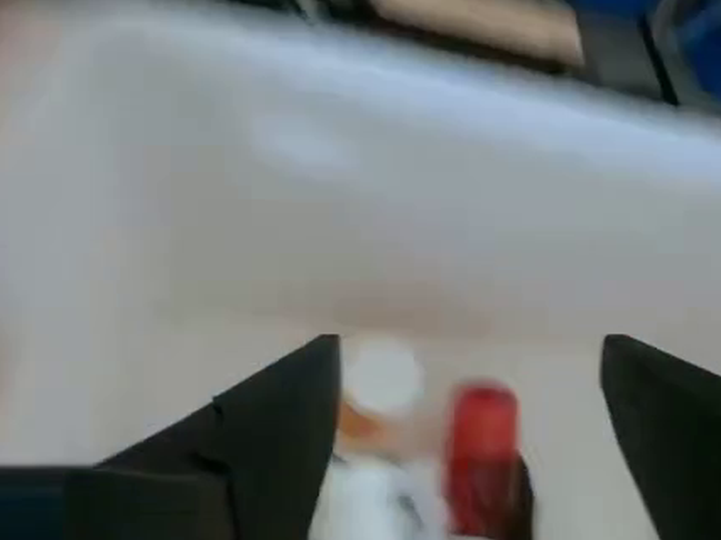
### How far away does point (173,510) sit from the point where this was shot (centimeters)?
Point (173,510) is at a depth of 5.0 cm.

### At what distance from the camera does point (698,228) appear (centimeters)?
Relative to the camera, point (698,228) sits at a depth of 24.3 cm.

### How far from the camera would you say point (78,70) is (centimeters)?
From where the picture was taken, point (78,70) is about 18.6 cm away.

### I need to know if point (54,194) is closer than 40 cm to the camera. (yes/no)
yes

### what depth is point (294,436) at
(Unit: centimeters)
Point (294,436) sits 8.0 cm from the camera.

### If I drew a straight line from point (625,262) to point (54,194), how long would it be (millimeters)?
The straight-line distance between point (625,262) and point (54,194) is 250 mm.

